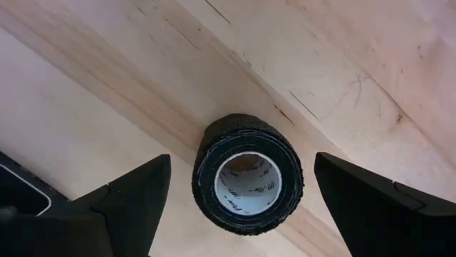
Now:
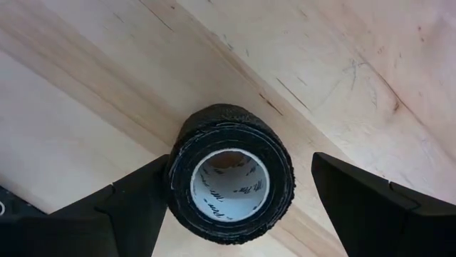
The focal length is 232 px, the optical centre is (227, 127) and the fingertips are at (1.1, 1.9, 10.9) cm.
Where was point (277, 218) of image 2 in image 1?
[288, 213]
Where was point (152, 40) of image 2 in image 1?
[180, 57]
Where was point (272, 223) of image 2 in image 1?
[283, 218]
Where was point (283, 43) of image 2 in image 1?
[295, 60]
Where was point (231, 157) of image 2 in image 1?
[248, 160]
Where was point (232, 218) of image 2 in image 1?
[249, 212]
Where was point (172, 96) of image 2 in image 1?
[196, 106]
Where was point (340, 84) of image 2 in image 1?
[347, 97]
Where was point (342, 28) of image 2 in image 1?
[348, 47]
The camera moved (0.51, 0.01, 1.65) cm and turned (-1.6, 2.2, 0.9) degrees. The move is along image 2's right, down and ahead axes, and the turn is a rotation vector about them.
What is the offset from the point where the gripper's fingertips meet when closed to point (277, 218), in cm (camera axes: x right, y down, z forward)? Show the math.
Match in image 1: (288, 213)
Lens distortion: small
Without the rotation = (288, 213) rotated by (1.6, -2.2, -0.9) degrees = (279, 204)
Disparity in y = 204 - 218 = -14 px
Pixels from centre = 204 - 127 = 77 px
Depth = (focal length × move down - pixels from centre × move ahead) / disparity = (232 × 0.01 - 77 × 1.65) / (-14) = (2.32 - 127.05) / (-14) = -124.73 / (-14) = 8.9 cm
Right of the camera = (x - centre x) × depth / focal length = (277 - 227) × 8.9 / 232 = 1.9 cm
Down from the camera = (y - centre y) × depth / focal length = (218 - 127) × 8.9 / 232 = 3.5 cm
Offset = (right, down, depth) - fingertips = (1.9, 3.5, 8.9) - (1.1, 1.9, 10.9) = (0.8, 1.6, -2.0) cm
Between the fingers? yes
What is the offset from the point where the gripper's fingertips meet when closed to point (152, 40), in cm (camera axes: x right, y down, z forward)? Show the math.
Match in image 1: (180, 57)
Lens distortion: small
Without the rotation = (180, 57) rotated by (1.6, -2.2, -0.9) degrees = (169, 50)
Disparity in x = 169 - 152 = 17 px
Pixels from centre = 169 - 227 = -58 px
Depth = (focal length × move right - pixels from centre × move ahead) / disparity = (232 × 0.51 - (-58) × 1.65) / 17 = (118.32 - (-95.7)) / 17 = 214.02 / 17 = 12.6 cm
Right of the camera = (x - centre x) × depth / focal length = (152 - 227) × 12.6 / 232 = -4.1 cm
Down from the camera = (y - centre y) × depth / focal length = (40 - 127) × 12.6 / 232 = -4.7 cm
Offset = (right, down, depth) - fingertips = (-4.1, -4.7, 12.6) - (1.1, 1.9, 10.9) = (-5.2, -6.6, 1.7) cm
Between the fingers? no
